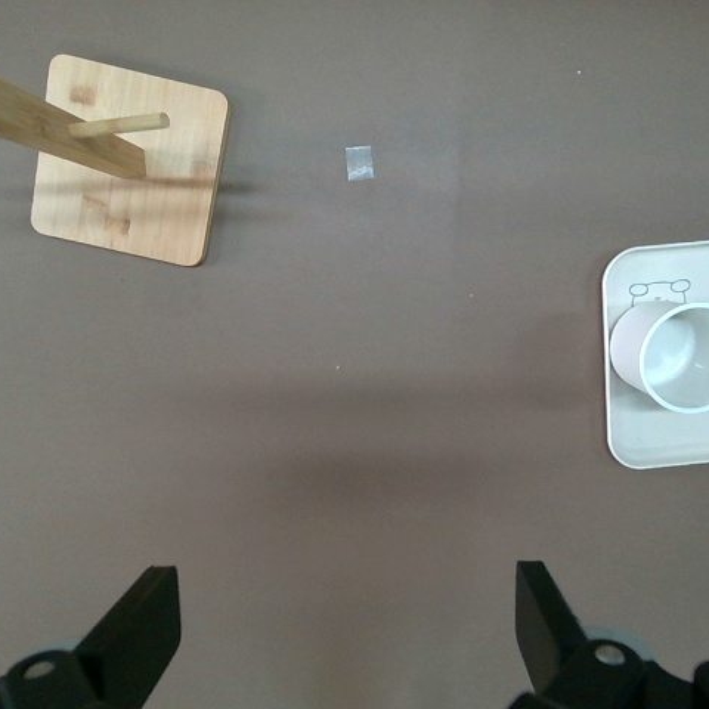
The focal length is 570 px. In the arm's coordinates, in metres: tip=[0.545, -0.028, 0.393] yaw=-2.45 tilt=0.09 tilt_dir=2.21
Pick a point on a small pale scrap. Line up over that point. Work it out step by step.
Small pale scrap: pixel (358, 155)
Going straight down, the gripper lands at: (378, 352)
Offset right in the picture ≈ -0.015 m
Offset up in the picture ≈ 0.185 m
Picture right, in the arm's axes = (cos(yaw), sin(yaw)) = (cos(-2.45), sin(-2.45)) = (-0.770, -0.638)
Picture up, in the arm's axes = (-sin(yaw), cos(yaw)) = (0.638, -0.770)
Move = offset right × picture right + offset up × picture up = -0.015 × (-0.770, -0.638) + 0.185 × (0.638, -0.770) = (0.130, -0.133) m
Goal = tip + move = (0.545, -0.028) + (0.130, -0.133) = (0.675, -0.161) m
Length of the move = √(0.130² + (-0.133)²) = 0.186 m
Lined up to begin with (within 0.02 m)? 0.186 ≥ 0.02, so no
